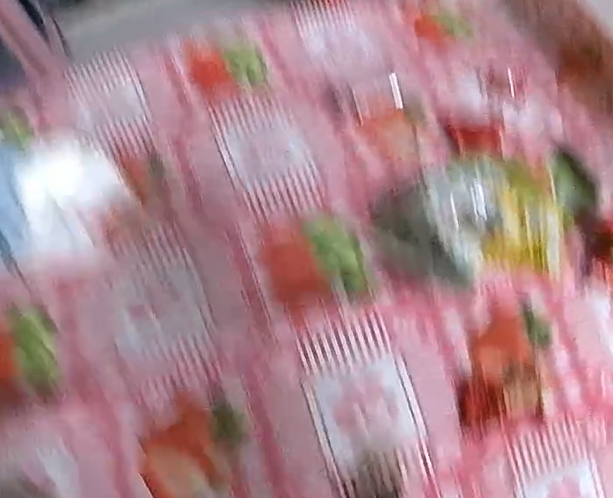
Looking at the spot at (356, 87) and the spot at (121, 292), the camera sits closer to the spot at (121, 292).
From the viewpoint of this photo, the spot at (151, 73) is 21.6 inches away.
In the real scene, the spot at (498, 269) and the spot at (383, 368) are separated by 5.3 inches, point to point.
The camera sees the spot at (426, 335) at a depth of 15.8 inches.
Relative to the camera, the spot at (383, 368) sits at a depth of 15.3 inches.
